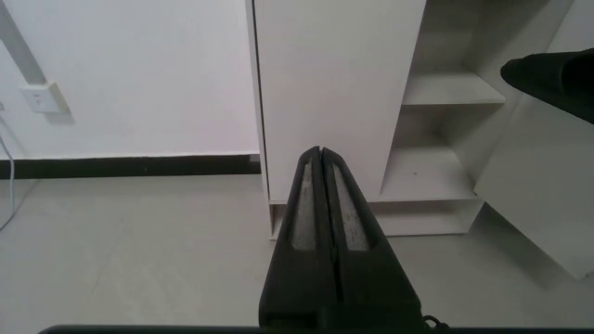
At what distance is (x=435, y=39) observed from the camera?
1.901 ft

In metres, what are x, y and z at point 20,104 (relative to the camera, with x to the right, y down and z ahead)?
(-0.581, -0.141, 0.626)

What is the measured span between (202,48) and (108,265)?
456mm

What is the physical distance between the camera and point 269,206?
541 mm

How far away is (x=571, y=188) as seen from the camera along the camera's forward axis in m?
0.41

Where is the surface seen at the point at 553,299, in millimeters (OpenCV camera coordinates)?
(468, 233, 532)

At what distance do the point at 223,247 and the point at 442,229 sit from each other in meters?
0.46

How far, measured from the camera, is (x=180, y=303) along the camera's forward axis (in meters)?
0.52

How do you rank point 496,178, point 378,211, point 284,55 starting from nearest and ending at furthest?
point 284,55, point 496,178, point 378,211

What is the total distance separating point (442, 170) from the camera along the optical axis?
606mm

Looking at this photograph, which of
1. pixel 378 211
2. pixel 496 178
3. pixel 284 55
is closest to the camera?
pixel 284 55

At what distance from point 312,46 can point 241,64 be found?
10.61 inches

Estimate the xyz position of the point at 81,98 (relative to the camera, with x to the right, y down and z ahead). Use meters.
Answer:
(-0.452, -0.152, 0.626)

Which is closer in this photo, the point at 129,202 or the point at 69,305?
the point at 69,305

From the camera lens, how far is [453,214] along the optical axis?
0.66m

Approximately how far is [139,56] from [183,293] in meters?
0.46

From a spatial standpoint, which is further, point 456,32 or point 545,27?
point 456,32

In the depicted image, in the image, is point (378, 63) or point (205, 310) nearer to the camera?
point (378, 63)

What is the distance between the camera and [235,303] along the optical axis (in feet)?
1.70

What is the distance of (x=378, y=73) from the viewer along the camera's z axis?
15.54 inches

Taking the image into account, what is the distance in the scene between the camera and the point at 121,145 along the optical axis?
696mm

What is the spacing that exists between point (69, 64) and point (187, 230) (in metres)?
0.40

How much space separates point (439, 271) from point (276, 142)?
408mm
